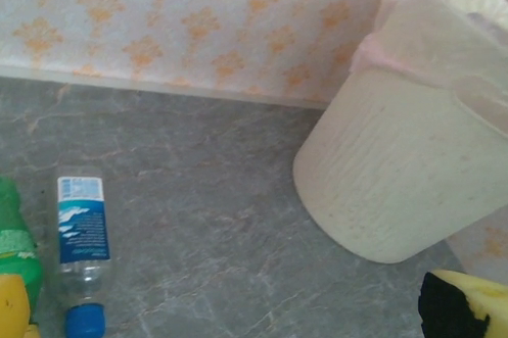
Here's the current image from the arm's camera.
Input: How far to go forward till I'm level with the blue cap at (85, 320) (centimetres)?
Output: 15.1
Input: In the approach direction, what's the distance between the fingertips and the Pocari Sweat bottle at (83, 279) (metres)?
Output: 0.174
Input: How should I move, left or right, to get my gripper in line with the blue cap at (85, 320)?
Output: left
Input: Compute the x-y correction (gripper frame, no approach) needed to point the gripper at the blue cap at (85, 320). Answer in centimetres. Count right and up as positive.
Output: -10.5, -18.7
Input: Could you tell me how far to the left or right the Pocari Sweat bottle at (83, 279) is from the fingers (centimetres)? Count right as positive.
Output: -11.1
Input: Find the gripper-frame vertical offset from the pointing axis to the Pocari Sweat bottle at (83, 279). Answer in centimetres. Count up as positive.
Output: -16.8
